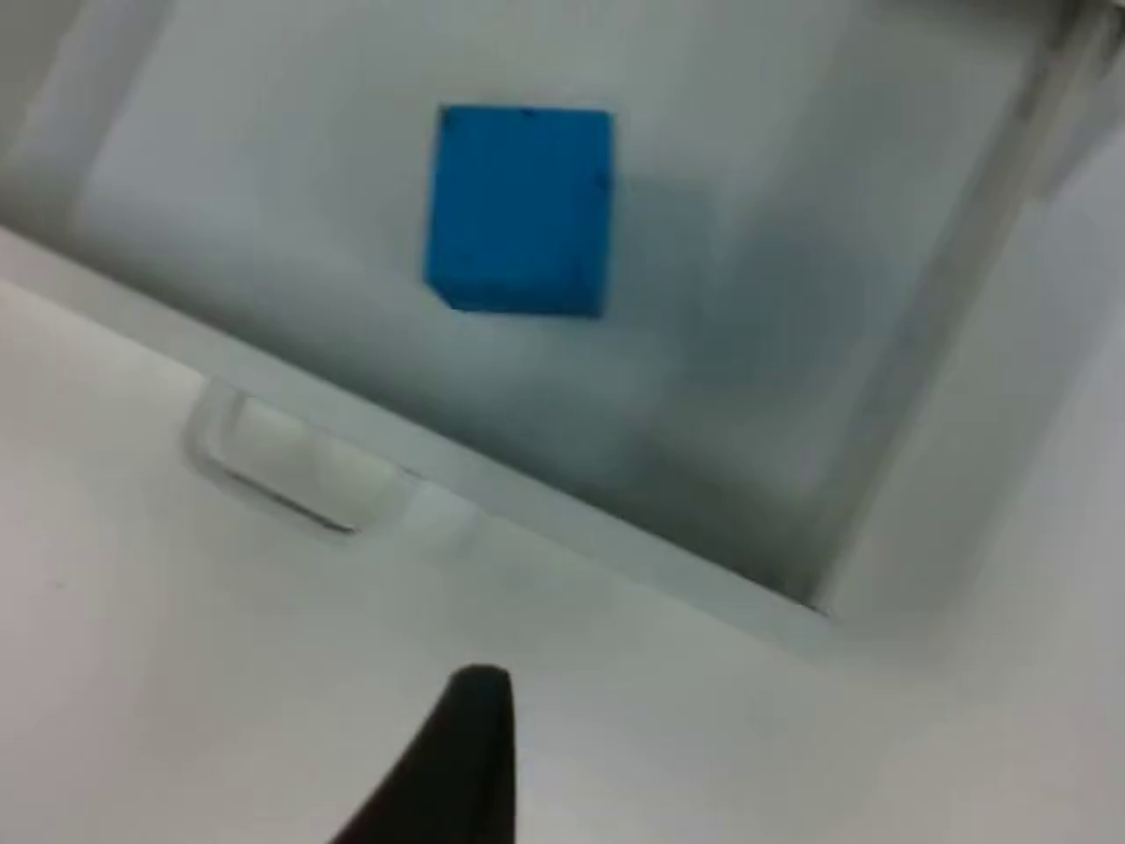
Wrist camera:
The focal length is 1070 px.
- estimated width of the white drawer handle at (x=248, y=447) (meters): 0.029
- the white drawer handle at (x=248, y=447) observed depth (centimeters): 34.6
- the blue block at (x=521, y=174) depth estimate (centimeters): 29.7
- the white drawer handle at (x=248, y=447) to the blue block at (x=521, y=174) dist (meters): 0.127
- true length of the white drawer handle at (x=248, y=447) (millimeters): 72
